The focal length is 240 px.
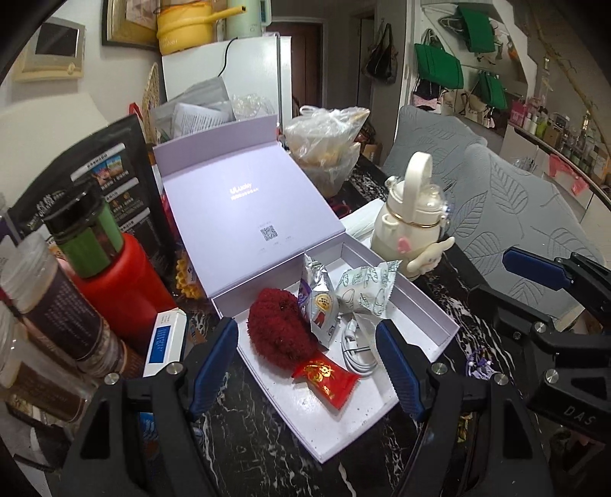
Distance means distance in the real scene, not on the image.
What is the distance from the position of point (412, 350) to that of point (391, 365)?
1.3 centimetres

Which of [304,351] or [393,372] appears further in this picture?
[304,351]

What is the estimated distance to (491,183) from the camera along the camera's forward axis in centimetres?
38.6

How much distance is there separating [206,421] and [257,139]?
0.437 metres

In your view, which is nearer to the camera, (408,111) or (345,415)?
(345,415)

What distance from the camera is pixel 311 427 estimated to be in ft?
0.684

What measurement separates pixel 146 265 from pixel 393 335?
0.252 m

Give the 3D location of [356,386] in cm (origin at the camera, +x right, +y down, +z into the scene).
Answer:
(6.1, 15.0, 24.3)

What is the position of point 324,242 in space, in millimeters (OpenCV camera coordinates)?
(29, -23, 339)

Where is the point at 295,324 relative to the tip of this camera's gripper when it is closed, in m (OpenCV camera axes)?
(-0.009, 0.040, 0.128)

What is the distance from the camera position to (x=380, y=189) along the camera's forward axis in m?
0.576

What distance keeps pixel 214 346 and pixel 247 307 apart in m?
0.234

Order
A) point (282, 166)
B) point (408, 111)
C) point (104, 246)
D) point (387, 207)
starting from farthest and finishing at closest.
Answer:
point (408, 111) > point (282, 166) > point (387, 207) > point (104, 246)

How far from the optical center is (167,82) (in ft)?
1.929

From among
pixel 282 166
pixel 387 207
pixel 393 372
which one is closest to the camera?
pixel 393 372

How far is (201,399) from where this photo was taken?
0.215 feet

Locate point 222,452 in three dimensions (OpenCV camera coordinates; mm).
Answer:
(-91, 216, 183)

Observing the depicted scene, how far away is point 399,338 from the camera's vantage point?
94 millimetres

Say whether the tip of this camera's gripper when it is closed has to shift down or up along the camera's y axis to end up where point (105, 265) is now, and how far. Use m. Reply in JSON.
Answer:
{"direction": "up", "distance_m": 0.028}

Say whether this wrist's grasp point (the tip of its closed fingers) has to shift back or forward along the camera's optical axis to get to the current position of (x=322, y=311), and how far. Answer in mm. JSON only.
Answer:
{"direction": "forward", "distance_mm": 125}

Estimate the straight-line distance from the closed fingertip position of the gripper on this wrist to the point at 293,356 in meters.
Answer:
0.127

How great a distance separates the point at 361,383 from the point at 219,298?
20.0 cm

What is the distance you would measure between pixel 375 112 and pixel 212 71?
1925mm

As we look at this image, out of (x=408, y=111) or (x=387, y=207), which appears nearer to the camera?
(x=387, y=207)

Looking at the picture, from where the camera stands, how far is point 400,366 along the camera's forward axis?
8.1cm

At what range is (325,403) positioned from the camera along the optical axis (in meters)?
0.230

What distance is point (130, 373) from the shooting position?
0.559 feet
